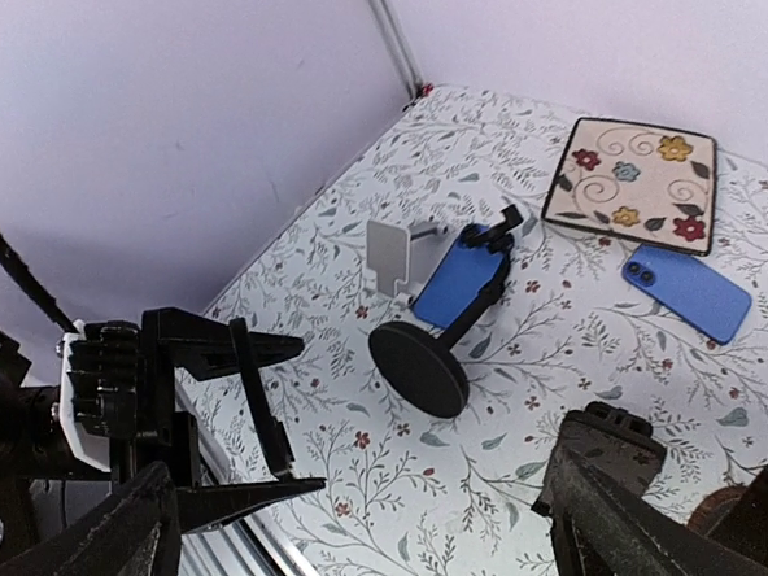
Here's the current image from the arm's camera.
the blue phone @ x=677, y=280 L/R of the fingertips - Right
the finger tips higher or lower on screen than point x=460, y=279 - Lower
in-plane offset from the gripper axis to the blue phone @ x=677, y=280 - Right: 0.336 m and down: 0.093 m
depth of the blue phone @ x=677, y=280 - 0.382 m
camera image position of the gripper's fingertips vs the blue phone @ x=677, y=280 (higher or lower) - Lower
